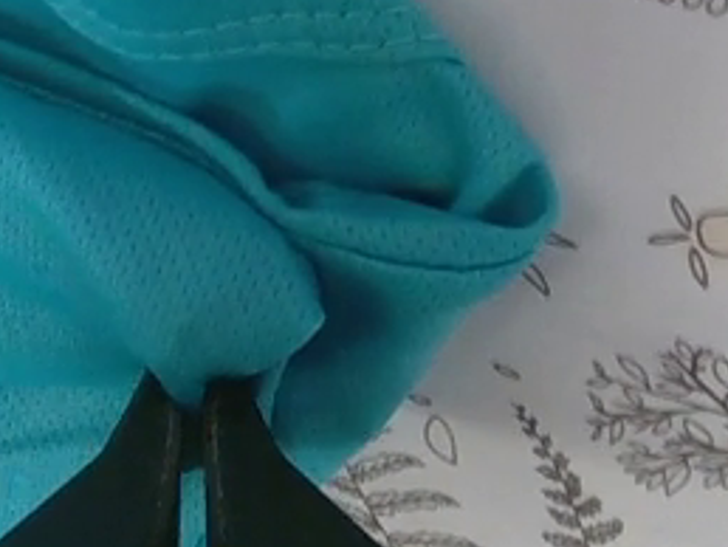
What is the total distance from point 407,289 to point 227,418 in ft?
0.08

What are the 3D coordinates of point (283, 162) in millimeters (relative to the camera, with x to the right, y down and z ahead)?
(-9, -13, 127)

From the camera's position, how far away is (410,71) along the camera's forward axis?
0.12 metres

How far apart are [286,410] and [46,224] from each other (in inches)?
1.50

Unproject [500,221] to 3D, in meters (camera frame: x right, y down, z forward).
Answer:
(0.015, -0.006, 0.125)

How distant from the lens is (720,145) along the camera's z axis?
0.12m

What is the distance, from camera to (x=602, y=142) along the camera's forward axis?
0.394ft

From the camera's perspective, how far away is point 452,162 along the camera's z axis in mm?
123

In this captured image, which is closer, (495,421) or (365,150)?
(365,150)

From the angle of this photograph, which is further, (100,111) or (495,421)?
(495,421)

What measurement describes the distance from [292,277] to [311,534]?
0.04 meters

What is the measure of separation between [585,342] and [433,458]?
30 mm

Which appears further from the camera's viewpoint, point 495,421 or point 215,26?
point 495,421

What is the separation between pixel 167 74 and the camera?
0.12 meters

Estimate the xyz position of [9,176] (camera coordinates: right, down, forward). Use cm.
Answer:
(-3.9, -1.1, 11.7)

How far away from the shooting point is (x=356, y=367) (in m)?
0.14

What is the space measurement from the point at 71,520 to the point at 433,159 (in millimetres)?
57

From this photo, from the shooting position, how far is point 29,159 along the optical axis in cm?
11.7

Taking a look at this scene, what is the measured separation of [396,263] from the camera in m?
0.12

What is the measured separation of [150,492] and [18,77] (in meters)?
0.06

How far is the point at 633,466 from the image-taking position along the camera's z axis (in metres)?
0.14
